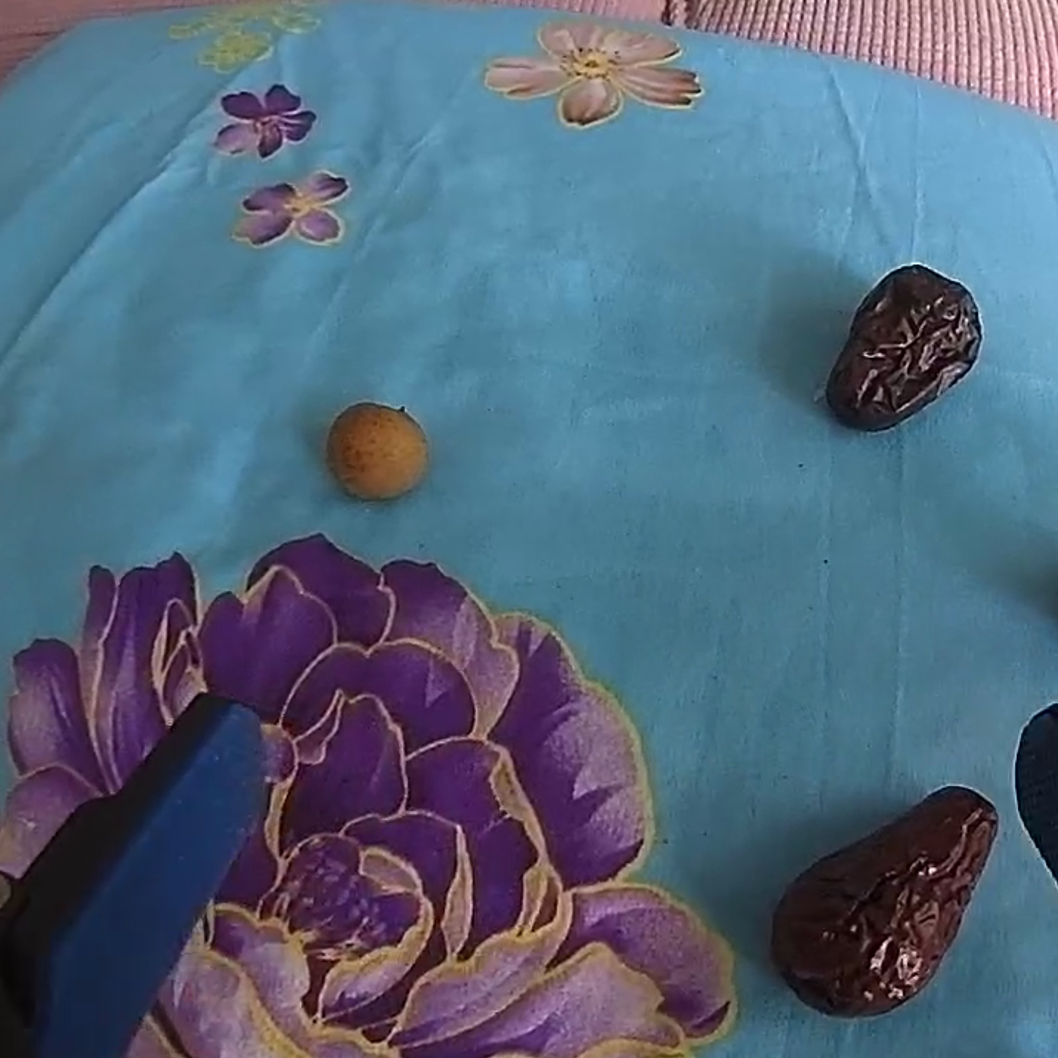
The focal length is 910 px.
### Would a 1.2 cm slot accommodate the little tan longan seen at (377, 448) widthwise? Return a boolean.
false

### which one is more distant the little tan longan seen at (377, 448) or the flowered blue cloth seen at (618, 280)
the flowered blue cloth

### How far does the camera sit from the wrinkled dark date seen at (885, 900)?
14.9 cm

